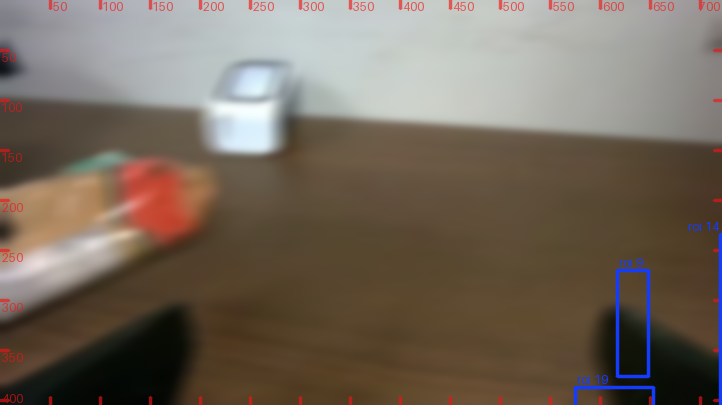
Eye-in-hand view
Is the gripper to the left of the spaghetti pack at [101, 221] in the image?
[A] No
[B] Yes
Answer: A
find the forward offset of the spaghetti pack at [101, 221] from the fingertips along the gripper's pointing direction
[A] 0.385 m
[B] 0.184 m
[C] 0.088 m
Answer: B
